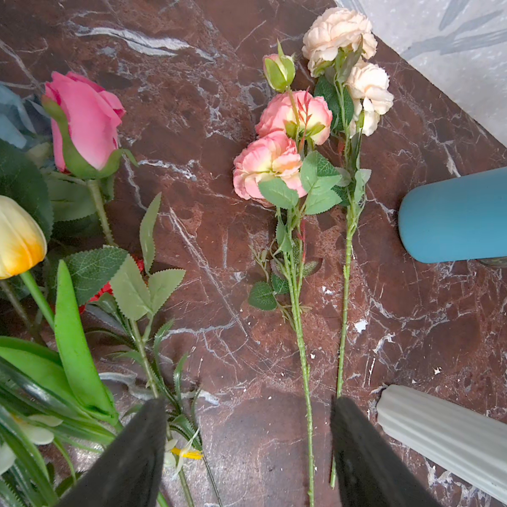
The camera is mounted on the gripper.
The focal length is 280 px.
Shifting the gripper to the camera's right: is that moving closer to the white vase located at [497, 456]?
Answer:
yes
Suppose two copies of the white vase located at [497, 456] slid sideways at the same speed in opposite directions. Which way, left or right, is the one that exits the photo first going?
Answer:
right
